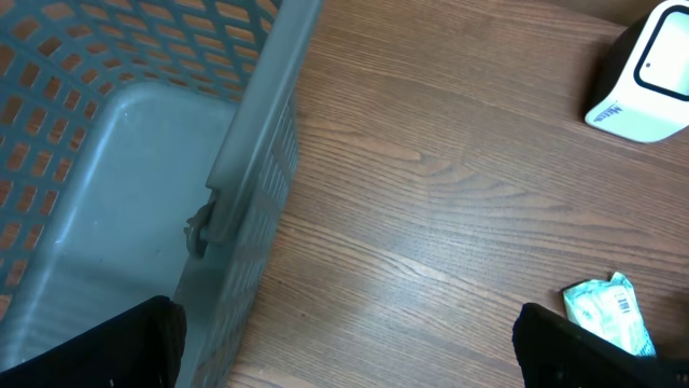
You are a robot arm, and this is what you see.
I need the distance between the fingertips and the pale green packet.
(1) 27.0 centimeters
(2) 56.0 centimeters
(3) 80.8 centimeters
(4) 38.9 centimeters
4
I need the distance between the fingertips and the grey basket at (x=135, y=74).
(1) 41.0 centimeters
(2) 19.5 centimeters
1
